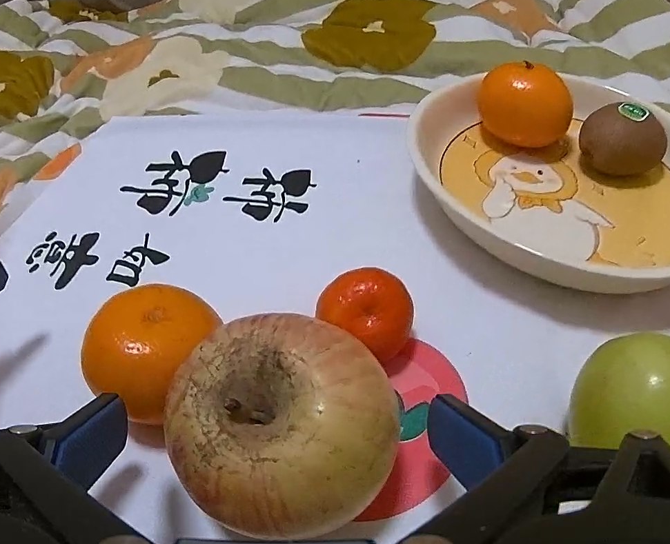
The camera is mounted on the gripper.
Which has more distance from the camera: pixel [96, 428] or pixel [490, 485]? Pixel [96, 428]
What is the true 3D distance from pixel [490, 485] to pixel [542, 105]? 257 millimeters
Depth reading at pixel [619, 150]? 259 millimeters
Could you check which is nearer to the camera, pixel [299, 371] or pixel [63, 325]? Pixel [299, 371]
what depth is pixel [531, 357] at 206 millimeters
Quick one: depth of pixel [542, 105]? 274 millimeters
